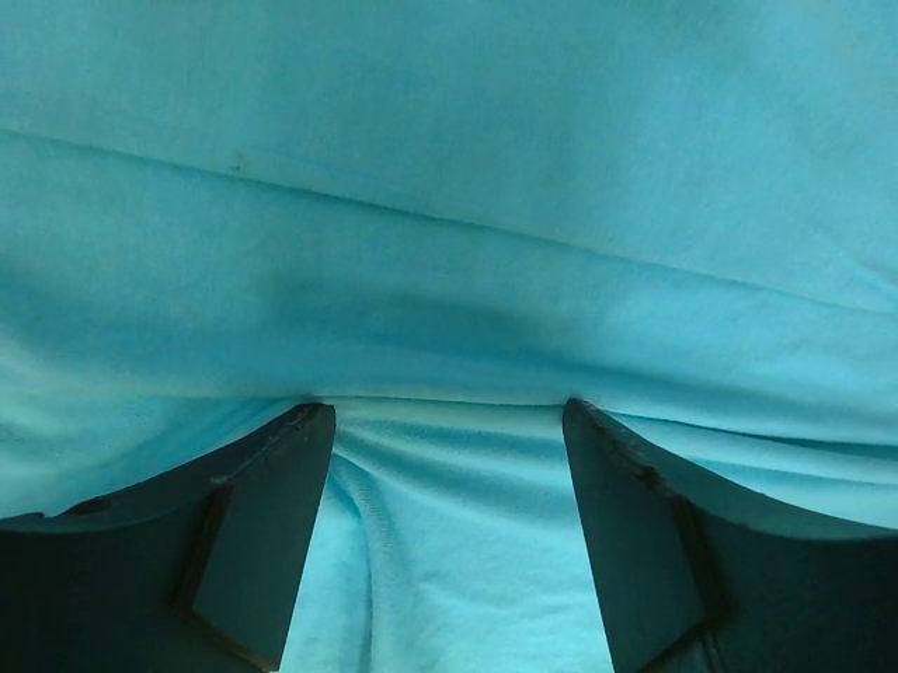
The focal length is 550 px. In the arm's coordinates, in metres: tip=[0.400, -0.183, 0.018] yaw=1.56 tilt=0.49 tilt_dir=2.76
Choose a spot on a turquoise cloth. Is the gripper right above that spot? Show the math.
Turquoise cloth: pixel (441, 220)
Where the gripper would land: (442, 407)
Error right in the picture ≈ -0.001 m
Error up in the picture ≈ 0.051 m
Picture right, in the arm's axes = (cos(yaw), sin(yaw)) = (cos(1.56), sin(1.56)) = (0.011, 1.000)
Picture up, in the arm's axes = (-sin(yaw), cos(yaw)) = (-1.000, 0.011)
Move = error right × picture right + error up × picture up = -0.001 × (0.011, 1.000) + 0.051 × (-1.000, 0.011) = (-0.051, 0.000) m
Target = tip + move = (0.400, -0.183) + (-0.051, 0.000) = (0.349, -0.183) m
Distance to move = √((-0.051)² + 0.000²) = 0.051 m
Lined up (within 0.02 m)? 0.051 ≥ 0.02, so no
